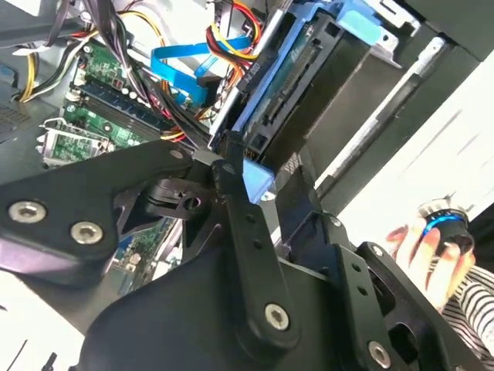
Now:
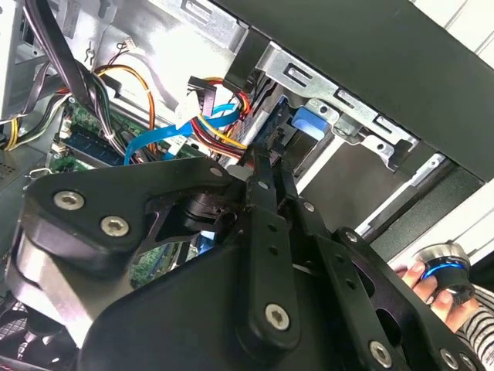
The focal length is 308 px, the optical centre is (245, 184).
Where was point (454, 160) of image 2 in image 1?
[452, 39]
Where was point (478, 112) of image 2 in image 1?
out of view
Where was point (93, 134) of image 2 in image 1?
[106, 85]
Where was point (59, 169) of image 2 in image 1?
[73, 121]
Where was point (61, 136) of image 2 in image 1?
[76, 84]
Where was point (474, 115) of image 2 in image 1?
out of view
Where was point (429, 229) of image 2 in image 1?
[432, 117]
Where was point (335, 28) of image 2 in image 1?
out of view
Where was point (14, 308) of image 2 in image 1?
hidden
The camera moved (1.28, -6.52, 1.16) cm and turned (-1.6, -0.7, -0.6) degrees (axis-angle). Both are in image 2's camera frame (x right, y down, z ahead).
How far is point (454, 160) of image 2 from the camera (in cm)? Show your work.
Same point in image 1: (452, 39)
Lens distortion: small
Corrected for the turn = (452, 39) rotated by (1.6, 0.7, 0.6) degrees = (462, 29)
Shift in y = 29 − 160 = -131 px
Pixels from centre = 29 − 184 = -155 px
Depth = (focal length × move down − pixels from centre × move ahead) / shift = (308 × (-6.52) − (-155) × 1.16) / (-131) = (-2008.16 − (-179.8)) / (-131) = -1828.36 / (-131) = 14.0 cm
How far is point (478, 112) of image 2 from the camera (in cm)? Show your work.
Same point in image 1: out of view, so can't triangulate
Estimated depth ≈ 12.7 cm
